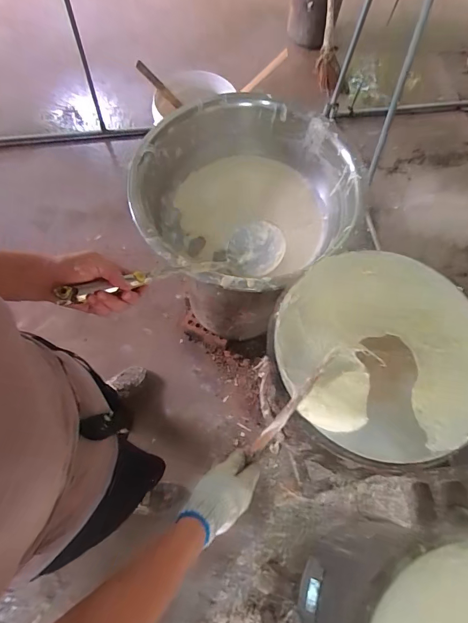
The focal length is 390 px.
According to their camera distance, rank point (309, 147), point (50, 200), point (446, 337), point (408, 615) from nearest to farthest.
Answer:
point (408, 615), point (446, 337), point (309, 147), point (50, 200)

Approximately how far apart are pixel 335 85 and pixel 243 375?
1.664 m

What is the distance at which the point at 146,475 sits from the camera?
3.529 feet

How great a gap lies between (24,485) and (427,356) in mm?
639

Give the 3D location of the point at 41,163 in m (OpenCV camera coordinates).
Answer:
(-0.963, -0.742, 1.940)

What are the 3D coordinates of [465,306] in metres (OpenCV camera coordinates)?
(0.429, -0.009, 0.715)

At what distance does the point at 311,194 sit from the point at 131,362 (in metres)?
0.925

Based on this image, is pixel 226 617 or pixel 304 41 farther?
pixel 304 41

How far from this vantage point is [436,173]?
198.0 centimetres

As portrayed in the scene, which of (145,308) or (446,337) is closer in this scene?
(446,337)

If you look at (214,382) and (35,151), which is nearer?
(214,382)

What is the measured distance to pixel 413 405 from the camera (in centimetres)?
65.2

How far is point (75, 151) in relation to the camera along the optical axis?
1973 millimetres

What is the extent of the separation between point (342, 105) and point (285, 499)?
6.415 ft

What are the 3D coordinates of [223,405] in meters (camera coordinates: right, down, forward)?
(-0.039, 0.354, 1.453)

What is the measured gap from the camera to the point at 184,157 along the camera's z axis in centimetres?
107.0

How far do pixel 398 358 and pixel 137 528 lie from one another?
1.001 meters

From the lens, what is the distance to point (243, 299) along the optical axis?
1.128 metres

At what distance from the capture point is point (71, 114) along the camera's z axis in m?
2.015

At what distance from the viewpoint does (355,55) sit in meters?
2.284

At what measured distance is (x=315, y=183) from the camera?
1.077 meters

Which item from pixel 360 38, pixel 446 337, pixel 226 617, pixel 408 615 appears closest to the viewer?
pixel 408 615

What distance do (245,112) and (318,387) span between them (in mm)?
783
